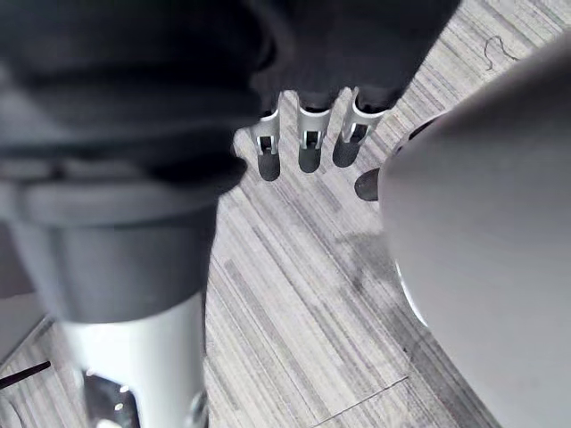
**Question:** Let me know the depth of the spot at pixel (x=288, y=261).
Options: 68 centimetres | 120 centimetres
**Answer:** 68 centimetres

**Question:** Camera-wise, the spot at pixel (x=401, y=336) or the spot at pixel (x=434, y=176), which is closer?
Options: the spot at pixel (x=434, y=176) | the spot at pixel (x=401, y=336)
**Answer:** the spot at pixel (x=434, y=176)

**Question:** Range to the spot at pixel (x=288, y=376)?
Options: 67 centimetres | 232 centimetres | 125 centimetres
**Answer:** 67 centimetres

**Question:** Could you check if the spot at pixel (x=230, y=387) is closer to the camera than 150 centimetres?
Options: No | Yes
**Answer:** Yes

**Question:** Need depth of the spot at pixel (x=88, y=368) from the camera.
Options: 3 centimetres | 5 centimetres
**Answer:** 5 centimetres

